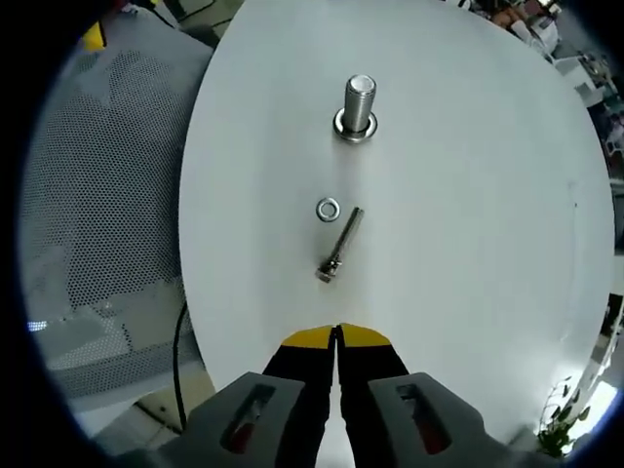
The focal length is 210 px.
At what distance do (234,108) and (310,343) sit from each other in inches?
8.77

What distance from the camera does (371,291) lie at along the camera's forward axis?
6.55 inches

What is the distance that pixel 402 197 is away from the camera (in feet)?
0.544

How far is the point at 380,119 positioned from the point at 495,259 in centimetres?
18.4

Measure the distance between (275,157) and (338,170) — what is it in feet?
0.188

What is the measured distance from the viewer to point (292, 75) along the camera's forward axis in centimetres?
17.0

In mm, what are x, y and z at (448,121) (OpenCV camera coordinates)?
(126, -119, 164)

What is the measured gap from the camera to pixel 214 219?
0.173 m

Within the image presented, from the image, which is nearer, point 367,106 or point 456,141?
point 367,106

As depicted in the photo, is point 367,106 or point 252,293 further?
point 252,293

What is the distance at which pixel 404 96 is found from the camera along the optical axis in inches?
6.52

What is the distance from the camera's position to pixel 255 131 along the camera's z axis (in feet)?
0.562

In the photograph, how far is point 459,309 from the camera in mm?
163

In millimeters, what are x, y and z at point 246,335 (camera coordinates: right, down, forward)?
(-77, 97, 171)

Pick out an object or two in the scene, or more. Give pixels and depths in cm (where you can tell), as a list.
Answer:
- slim silver bolt [340,243]: 16.7 cm
- small silver ring washer [330,208]
- white round table [468,254]: 16.3 cm
- upright silver threaded stud [357,100]: 11.1 cm

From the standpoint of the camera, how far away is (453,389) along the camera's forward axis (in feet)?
0.531

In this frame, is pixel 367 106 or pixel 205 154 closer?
pixel 367 106

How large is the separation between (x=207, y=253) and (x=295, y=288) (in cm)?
9.2
